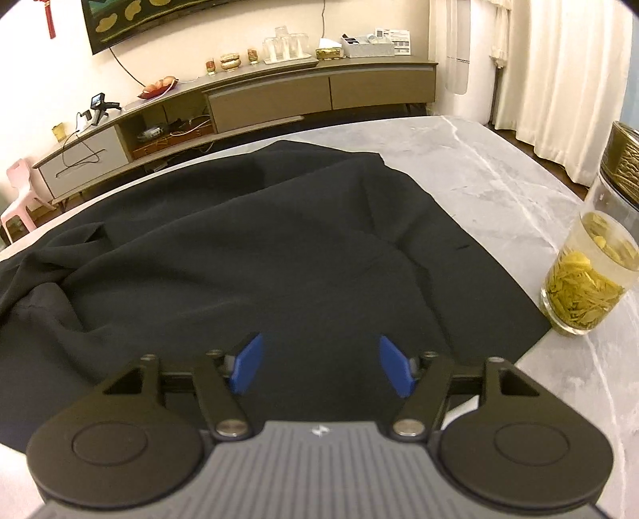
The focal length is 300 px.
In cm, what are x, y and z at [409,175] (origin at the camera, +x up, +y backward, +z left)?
(11.7, -33.2, -10.4)

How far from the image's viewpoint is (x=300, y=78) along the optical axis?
3.780 feet

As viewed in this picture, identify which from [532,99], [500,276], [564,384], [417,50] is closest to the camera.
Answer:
[564,384]

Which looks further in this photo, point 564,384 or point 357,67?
point 357,67

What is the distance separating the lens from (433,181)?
0.322 meters

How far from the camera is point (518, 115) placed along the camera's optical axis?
1285 mm

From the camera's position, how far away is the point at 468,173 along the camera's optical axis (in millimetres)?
333

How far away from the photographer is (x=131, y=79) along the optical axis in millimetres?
1149

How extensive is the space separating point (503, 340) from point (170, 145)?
1.568 metres

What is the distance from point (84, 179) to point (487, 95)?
2279mm

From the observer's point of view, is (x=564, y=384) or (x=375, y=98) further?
(x=375, y=98)

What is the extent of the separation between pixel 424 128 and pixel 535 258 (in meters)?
0.303

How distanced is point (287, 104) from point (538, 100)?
1344 mm

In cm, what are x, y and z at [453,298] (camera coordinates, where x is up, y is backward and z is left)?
(-2.0, -21.5, -10.1)

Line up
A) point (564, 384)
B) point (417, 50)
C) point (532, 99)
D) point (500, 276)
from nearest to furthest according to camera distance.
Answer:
point (564, 384) → point (500, 276) → point (532, 99) → point (417, 50)

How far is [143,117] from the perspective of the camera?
4.289ft

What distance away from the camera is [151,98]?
116.9cm

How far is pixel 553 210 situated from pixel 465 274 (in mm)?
190

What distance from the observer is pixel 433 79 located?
124.0 cm

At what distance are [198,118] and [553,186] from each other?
1.588m

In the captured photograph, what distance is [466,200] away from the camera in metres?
0.294

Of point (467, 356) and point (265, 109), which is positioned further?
point (265, 109)

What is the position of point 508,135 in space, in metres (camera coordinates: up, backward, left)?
(0.840, -1.409, -1.129)
